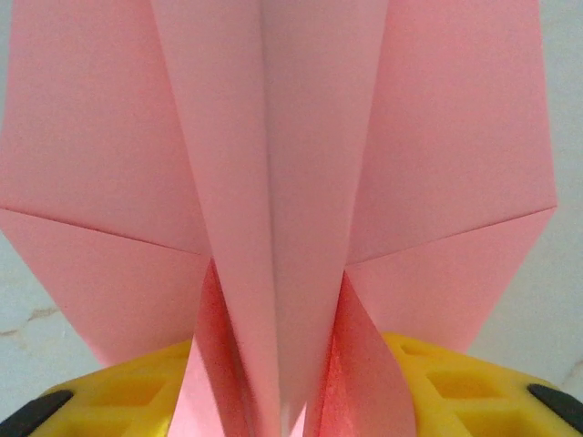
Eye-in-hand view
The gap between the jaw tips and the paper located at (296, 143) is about 0.05 metres.
